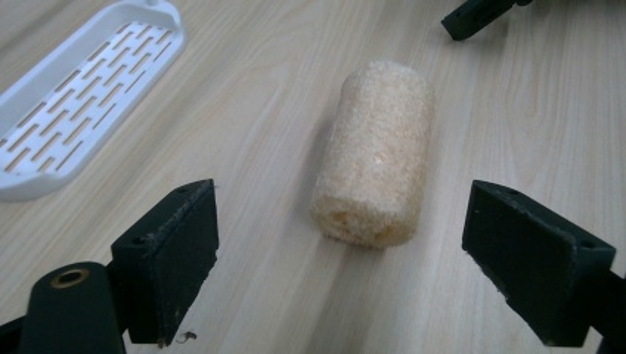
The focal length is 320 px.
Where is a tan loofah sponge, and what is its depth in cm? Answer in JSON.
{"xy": [368, 192], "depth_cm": 12.4}
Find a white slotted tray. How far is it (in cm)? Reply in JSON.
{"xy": [73, 99], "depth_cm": 20.8}
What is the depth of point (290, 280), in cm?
15.3
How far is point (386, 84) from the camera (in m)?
0.149
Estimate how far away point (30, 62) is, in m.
0.229
